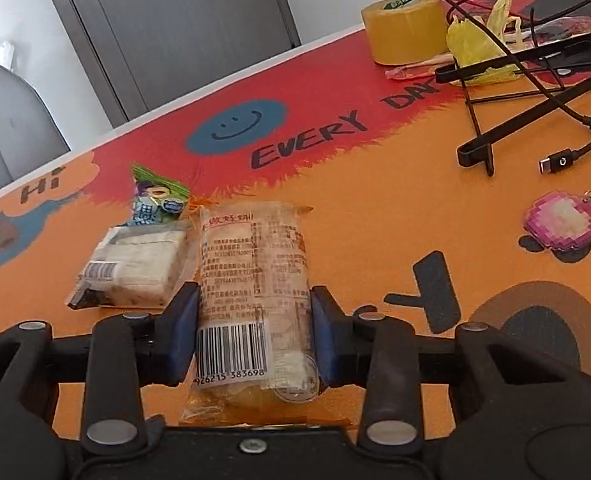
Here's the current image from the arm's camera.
**Question:** Along the viewing direction, how far away is the small green-blue packet located at x=156, y=199 in millimetres?
**Answer:** roughly 299 millimeters

**Question:** Camera-to-pale orange biscuit packet located at x=253, y=263 range in millimetres?
**Answer:** roughly 137 millimeters

**Question:** Could you work out the distance between the pink charm located at x=563, y=222 and the spot at x=284, y=109 in millimetres?
**Answer:** roughly 267 millimeters

**Question:** Let me know the depth of the yellow tape roll located at x=404, y=29. I need it in millimetres.
**Answer:** roughly 388 millimeters

